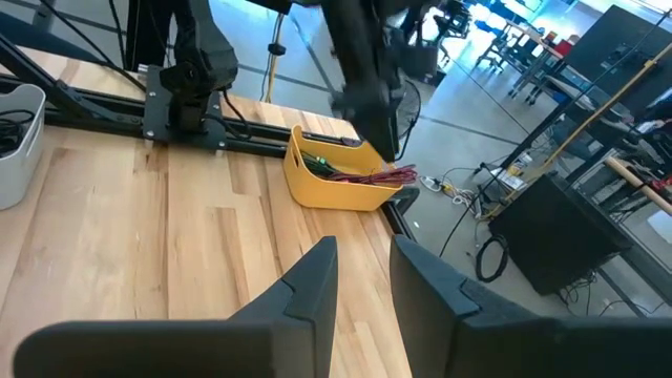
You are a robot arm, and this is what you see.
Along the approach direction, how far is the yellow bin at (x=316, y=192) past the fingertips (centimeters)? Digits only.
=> 41.6
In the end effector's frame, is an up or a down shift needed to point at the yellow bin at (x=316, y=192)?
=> down
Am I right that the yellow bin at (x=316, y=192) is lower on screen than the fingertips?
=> no
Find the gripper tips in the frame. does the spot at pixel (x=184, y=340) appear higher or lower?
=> lower
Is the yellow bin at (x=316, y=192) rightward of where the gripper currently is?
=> no
